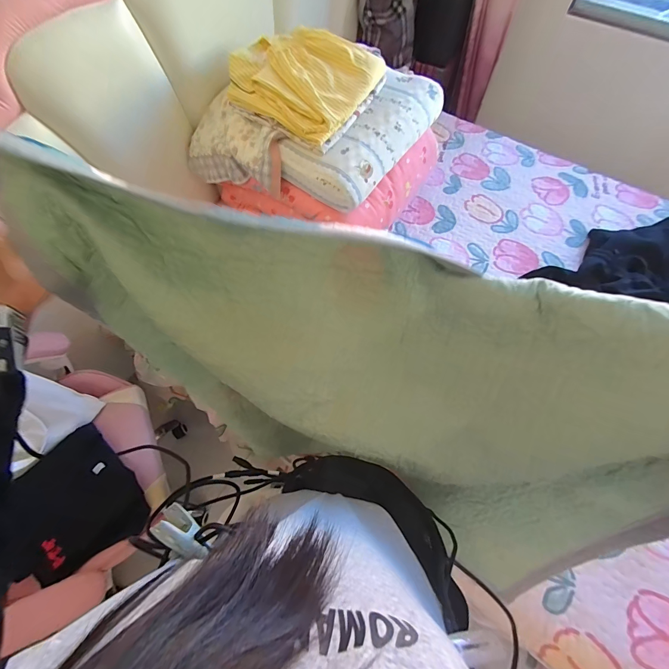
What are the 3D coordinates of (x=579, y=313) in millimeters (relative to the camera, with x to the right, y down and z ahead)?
(279, -24, 378)

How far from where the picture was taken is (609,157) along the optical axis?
69.13 inches

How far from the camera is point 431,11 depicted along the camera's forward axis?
1.257m

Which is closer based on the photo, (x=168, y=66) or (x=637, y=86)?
(x=168, y=66)

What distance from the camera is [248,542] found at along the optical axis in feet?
0.692

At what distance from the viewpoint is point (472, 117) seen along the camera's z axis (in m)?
1.636

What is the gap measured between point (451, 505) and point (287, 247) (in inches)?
23.27

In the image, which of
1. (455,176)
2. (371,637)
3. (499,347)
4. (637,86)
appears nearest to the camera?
(371,637)

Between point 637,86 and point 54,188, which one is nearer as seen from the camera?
point 54,188

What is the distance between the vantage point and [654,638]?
0.676m

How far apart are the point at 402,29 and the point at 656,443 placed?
1.569m

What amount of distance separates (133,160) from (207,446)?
1027mm

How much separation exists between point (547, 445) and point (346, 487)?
0.827ft

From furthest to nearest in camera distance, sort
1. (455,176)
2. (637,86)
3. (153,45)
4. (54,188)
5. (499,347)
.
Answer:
(637,86), (455,176), (153,45), (499,347), (54,188)

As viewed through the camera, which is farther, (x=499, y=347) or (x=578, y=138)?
(x=578, y=138)

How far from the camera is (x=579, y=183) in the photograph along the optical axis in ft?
3.959

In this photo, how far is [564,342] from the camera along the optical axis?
1.280 feet

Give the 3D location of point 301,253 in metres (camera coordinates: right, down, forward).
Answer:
(-0.043, -0.105, 0.432)

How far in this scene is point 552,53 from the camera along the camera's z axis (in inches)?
67.93

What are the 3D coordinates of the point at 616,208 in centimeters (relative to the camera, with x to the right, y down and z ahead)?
(97.5, -43.4, 115.4)

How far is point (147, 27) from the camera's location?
771 millimetres

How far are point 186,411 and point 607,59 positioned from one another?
2.481 metres

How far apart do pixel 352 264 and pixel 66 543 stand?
0.864 m
